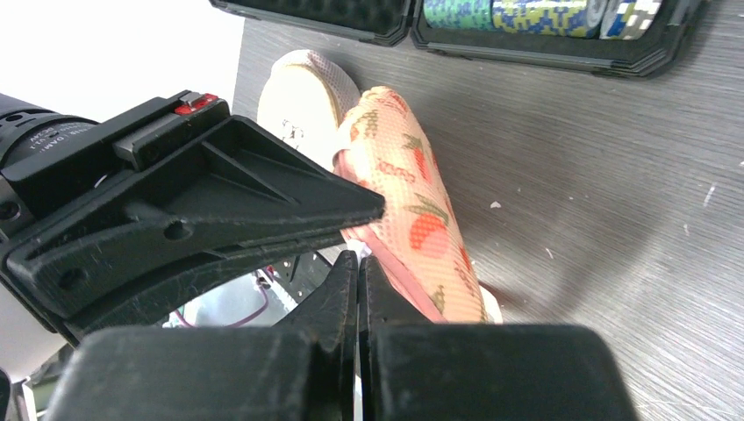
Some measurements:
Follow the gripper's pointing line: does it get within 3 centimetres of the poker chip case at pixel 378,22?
no
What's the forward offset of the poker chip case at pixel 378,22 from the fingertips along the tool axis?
30.2 centimetres
